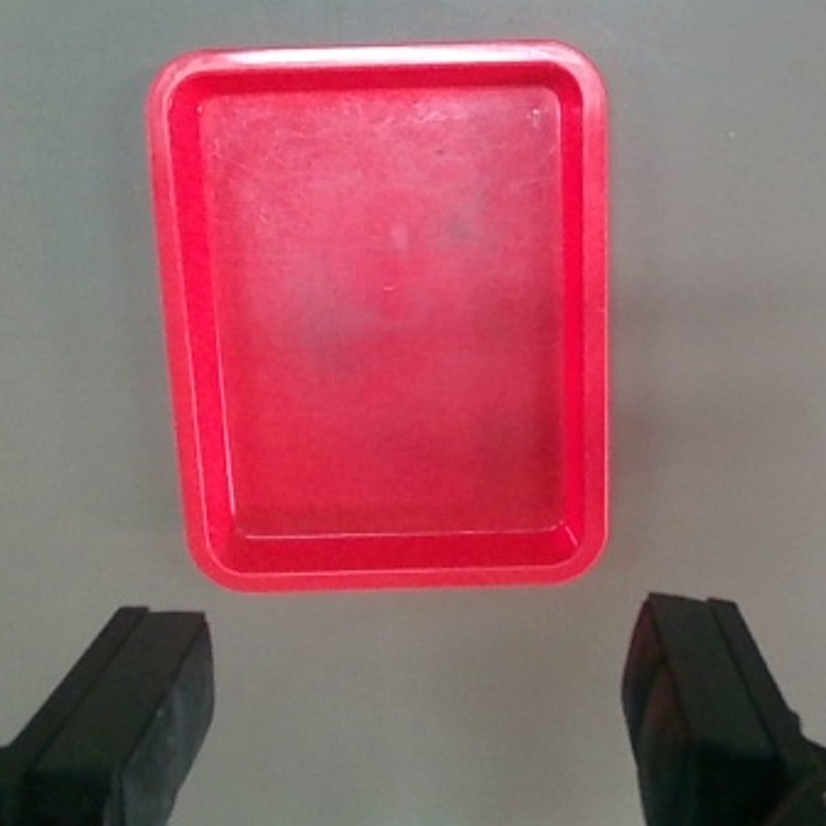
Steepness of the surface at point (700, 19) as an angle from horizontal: 0 degrees
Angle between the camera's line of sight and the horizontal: 72 degrees
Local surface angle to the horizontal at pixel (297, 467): 0 degrees
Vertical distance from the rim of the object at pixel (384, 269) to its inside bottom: 2.8 cm
